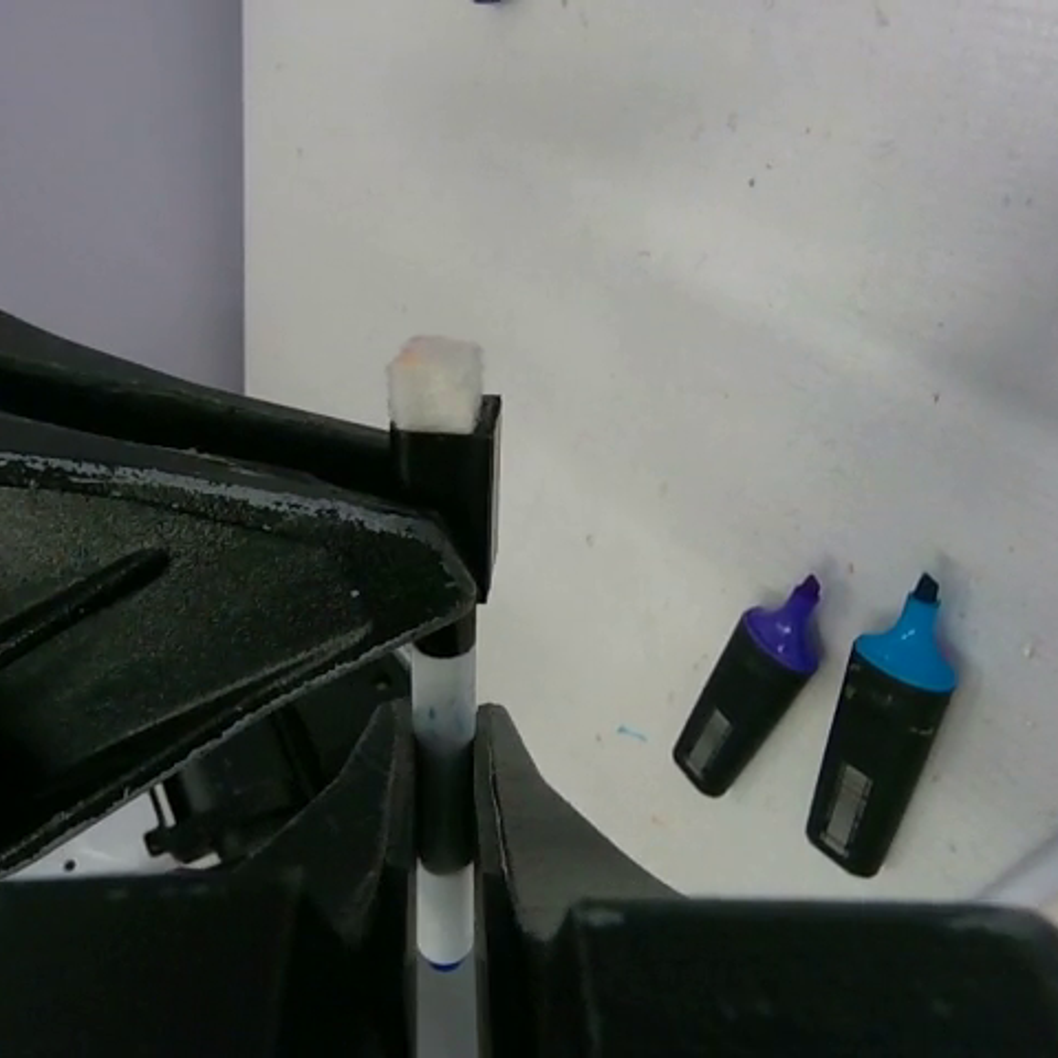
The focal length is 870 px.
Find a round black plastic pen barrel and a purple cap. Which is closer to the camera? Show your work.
Round black plastic pen barrel: at (895, 693), depth ≈ 22.6 cm
Purple cap: at (779, 629), depth ≈ 25.6 cm
Comparison: 22.6 < 25.6
Closer: round black plastic pen barrel
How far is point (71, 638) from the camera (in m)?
0.10
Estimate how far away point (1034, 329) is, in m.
0.19
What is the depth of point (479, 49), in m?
0.33
